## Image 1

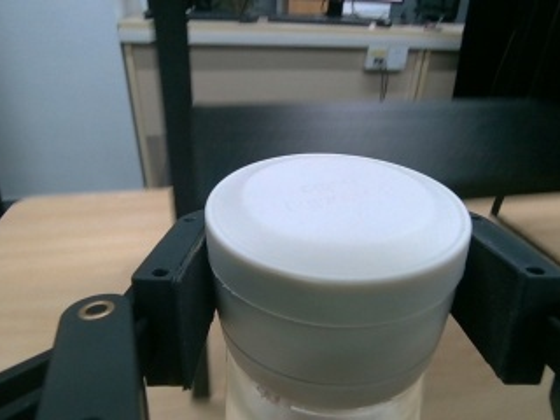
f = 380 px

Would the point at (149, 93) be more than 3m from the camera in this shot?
no
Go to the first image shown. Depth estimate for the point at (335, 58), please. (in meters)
1.38m
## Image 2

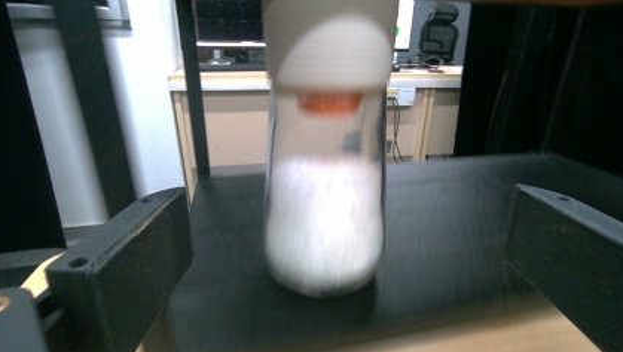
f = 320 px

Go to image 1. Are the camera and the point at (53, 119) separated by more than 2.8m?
no
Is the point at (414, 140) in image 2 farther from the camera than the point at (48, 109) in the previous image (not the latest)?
yes
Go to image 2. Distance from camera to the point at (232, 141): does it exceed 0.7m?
yes
